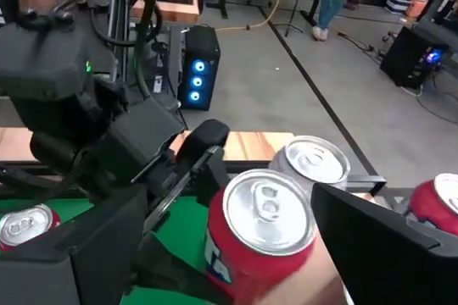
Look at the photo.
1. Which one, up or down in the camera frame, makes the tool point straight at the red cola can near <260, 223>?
down
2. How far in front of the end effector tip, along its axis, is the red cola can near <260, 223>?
2.7cm
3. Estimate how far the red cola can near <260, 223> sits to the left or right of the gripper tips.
1.7cm right
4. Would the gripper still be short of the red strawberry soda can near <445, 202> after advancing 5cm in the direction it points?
yes
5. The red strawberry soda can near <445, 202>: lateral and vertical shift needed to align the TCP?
17.3cm right; 5.7cm down
